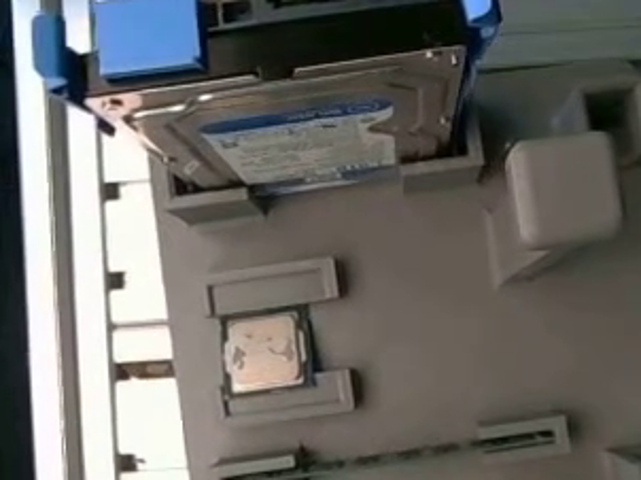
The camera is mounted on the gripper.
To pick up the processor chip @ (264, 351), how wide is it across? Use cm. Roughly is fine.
4 centimeters
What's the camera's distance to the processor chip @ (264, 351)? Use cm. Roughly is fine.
35 centimeters
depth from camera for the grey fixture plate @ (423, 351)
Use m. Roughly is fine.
0.36 meters
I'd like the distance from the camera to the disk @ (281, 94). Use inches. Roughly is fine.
9 inches
